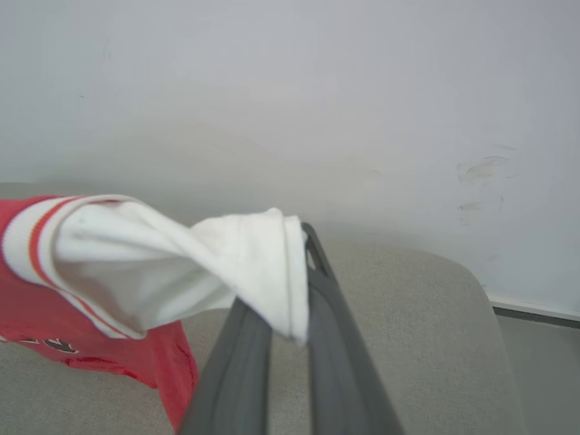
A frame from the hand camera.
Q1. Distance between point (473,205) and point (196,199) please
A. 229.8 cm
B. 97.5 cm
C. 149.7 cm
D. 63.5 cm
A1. D

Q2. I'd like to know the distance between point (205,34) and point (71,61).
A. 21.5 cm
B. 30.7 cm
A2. B

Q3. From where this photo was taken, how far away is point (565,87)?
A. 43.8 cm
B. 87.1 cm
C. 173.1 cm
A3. A

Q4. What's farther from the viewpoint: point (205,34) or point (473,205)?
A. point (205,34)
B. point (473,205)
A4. B

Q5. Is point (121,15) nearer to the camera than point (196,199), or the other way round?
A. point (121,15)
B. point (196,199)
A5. A

